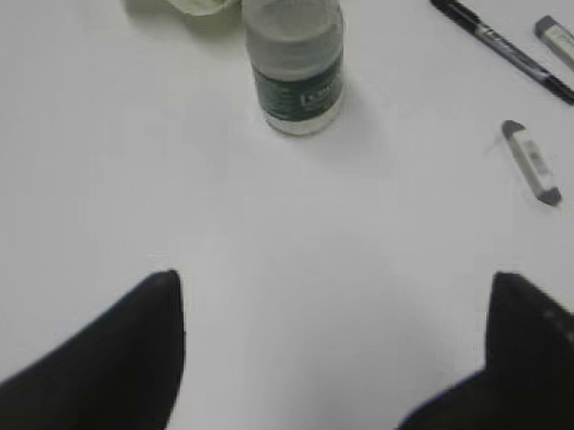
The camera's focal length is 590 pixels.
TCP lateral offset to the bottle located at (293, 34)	0.7 in to the left
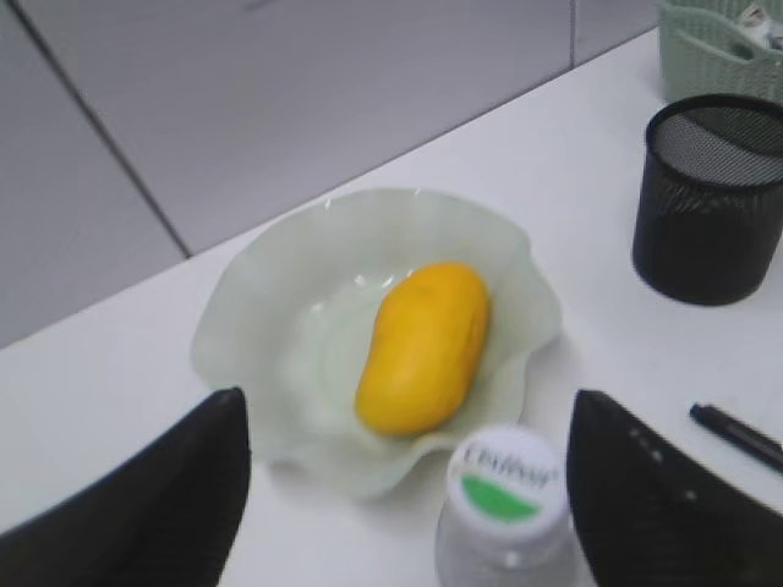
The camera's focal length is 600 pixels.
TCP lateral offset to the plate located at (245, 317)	3.8 in to the left
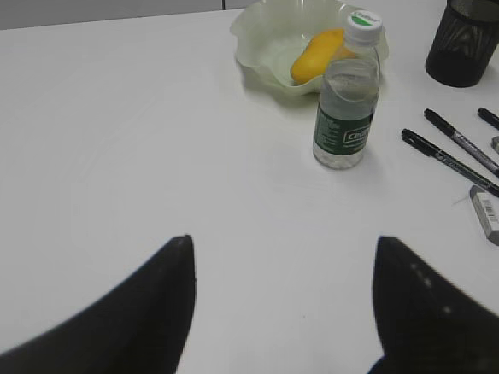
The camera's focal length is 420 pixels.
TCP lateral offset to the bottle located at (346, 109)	2.6 in to the right
